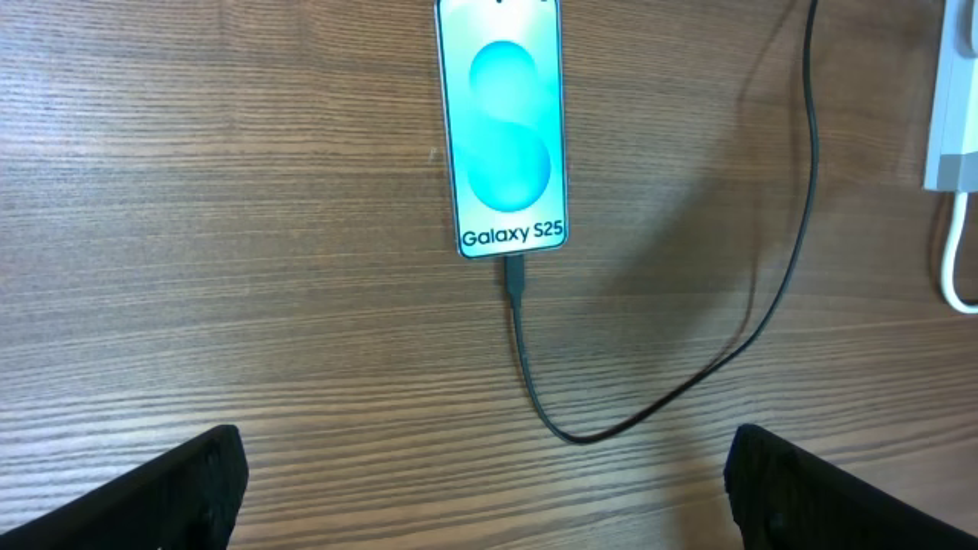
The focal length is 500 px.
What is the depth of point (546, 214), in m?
0.303
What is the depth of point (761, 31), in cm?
32.8
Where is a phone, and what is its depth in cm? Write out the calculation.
Pixel: (497, 32)
Edges: (446, 129), (562, 125)
Size in pixels = sqrt((562 - 446)^2 + (129 - 125)^2) = 116 px
Real size: about 6.9 cm
Distance = focal length * real size / size in pixels = 500 * 6.9 / 116 = 29.7 cm
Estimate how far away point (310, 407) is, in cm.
29.6
